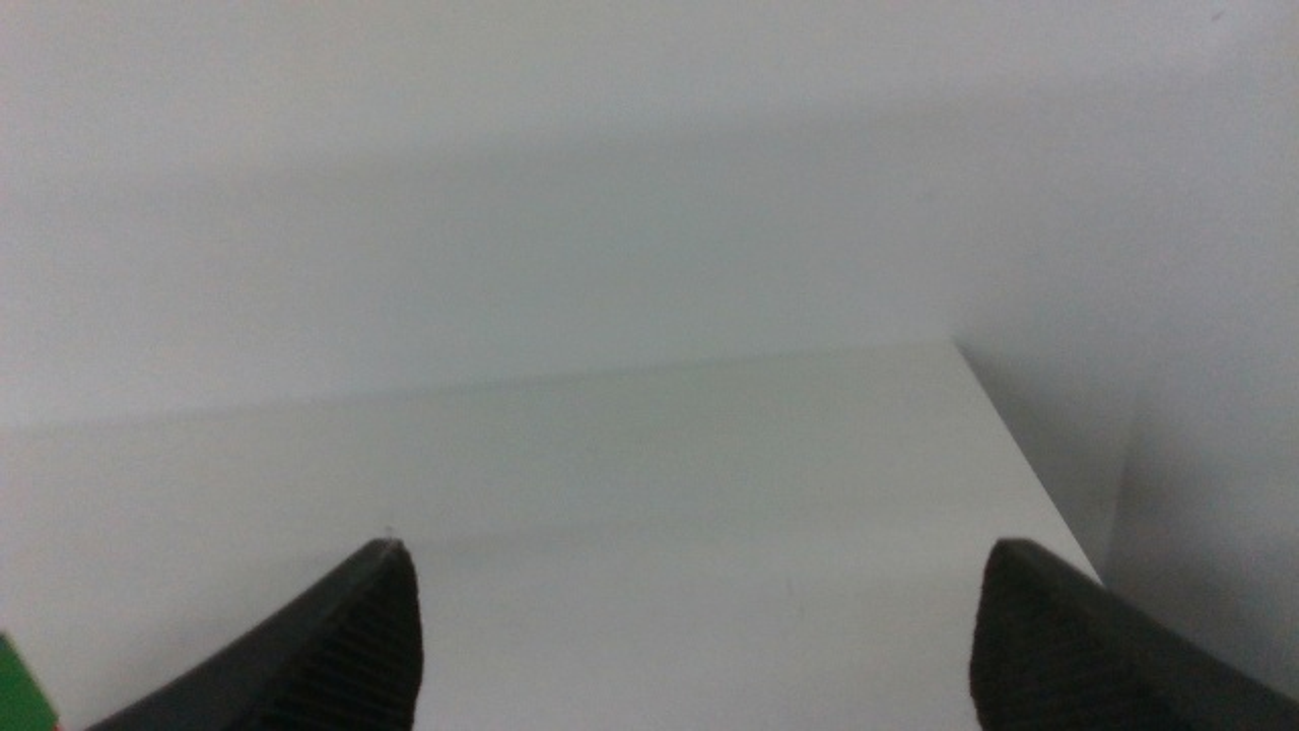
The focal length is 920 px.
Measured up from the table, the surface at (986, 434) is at 0mm.
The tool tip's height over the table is 253mm.
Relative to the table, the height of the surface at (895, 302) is 34mm.
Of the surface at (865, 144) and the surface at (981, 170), the surface at (865, 144) is higher.
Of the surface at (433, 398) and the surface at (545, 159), the surface at (433, 398) is lower.
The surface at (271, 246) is 123mm above the table.
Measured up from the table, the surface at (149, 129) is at 210mm.
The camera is 340mm above the table.
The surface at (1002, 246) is 69mm above the table.
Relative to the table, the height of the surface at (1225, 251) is 78mm.
